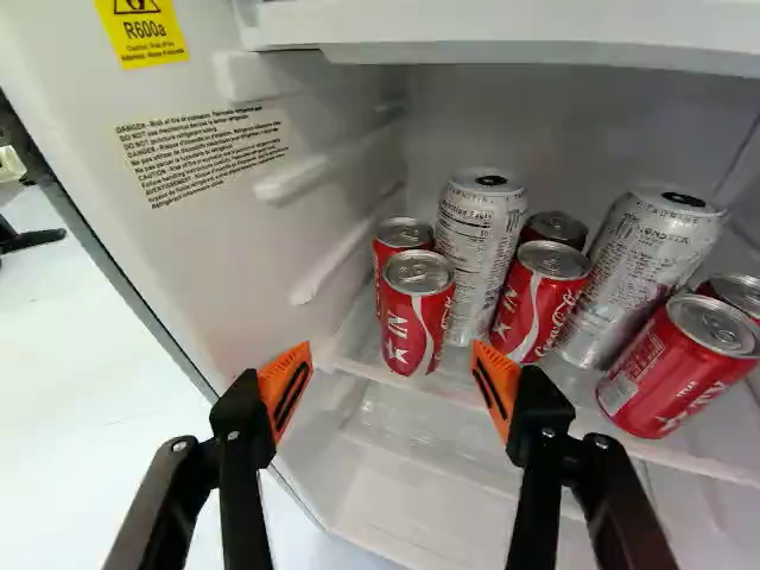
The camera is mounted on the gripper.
Suppose an object were set at the exact midpoint of the outermost red can at (418, 278) and the small red can at (548, 276). Would it show up left of the outermost red can at (418, 278) in the image?
No
Which vertical line of a 3x3 composition grid lies closer to the small red can at (548, 276): left or right?
Right
